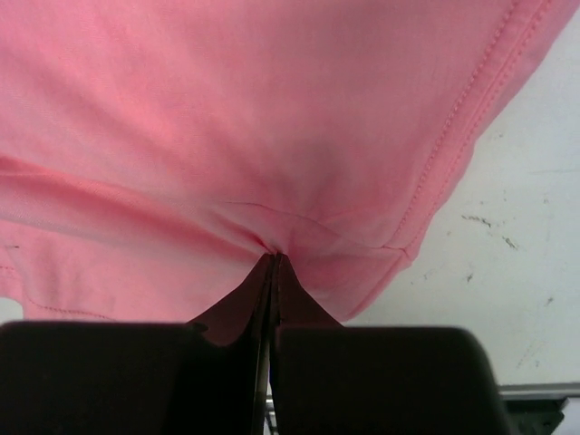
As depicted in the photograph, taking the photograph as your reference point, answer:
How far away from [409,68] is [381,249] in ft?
0.247

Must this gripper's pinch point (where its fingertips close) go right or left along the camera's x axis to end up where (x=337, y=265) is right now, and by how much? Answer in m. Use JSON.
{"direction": "right", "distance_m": 0.028}

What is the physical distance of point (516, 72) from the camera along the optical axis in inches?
4.48

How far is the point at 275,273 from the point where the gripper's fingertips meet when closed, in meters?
0.030

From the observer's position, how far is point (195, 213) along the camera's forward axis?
5.77 inches

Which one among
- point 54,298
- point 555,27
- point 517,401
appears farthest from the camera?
point 517,401

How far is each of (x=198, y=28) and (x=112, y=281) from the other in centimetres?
12.7

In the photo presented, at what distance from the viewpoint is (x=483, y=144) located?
13.3cm

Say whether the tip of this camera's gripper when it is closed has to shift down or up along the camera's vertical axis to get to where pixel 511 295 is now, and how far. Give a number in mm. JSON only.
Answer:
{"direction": "down", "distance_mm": 22}

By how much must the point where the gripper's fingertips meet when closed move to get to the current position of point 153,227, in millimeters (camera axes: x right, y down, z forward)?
(-52, -15, 2)

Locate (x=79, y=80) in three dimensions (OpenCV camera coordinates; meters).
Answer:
(-0.072, -0.048, 0.119)

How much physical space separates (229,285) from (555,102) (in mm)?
151

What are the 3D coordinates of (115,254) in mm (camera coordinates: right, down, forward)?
(-81, 15, 164)

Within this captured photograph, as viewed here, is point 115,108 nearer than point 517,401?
Yes

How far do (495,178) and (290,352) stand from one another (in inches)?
5.55

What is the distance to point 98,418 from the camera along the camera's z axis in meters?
0.029

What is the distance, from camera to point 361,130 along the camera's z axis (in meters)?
0.127

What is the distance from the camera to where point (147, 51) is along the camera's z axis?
0.375 feet

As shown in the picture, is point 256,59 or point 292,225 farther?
point 292,225

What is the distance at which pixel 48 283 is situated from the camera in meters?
0.176

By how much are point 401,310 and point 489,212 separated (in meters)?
0.069

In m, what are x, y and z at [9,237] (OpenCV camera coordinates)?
(-0.128, 0.007, 0.160)

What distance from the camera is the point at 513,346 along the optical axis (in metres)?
0.211

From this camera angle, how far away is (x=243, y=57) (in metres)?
0.115

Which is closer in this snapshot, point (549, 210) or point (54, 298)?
point (549, 210)

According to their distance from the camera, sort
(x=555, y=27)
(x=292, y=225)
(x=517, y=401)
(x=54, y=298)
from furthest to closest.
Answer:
(x=517, y=401) > (x=54, y=298) > (x=292, y=225) > (x=555, y=27)

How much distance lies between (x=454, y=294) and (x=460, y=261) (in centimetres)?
2.3
